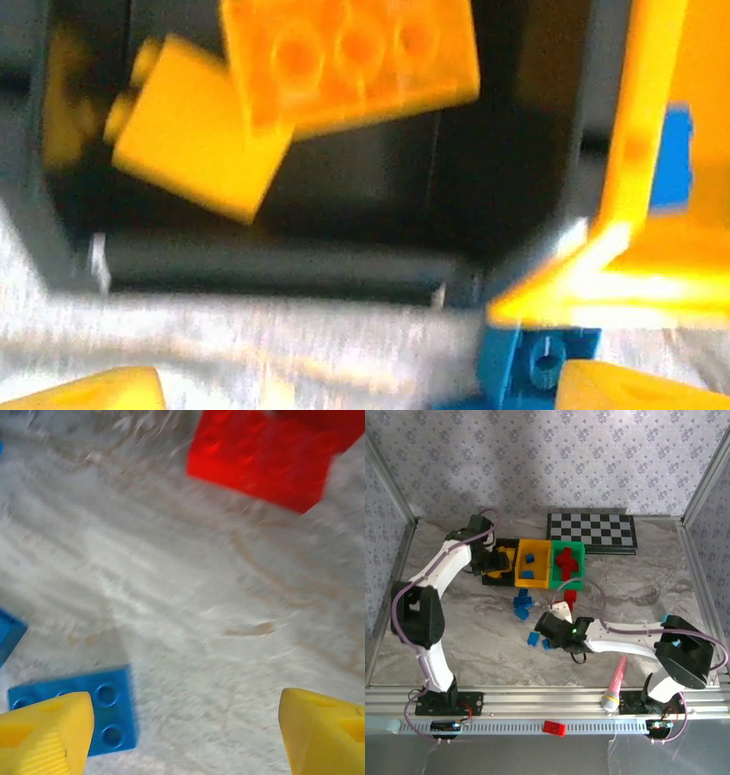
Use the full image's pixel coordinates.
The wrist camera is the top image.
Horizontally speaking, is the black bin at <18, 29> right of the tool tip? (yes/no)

no

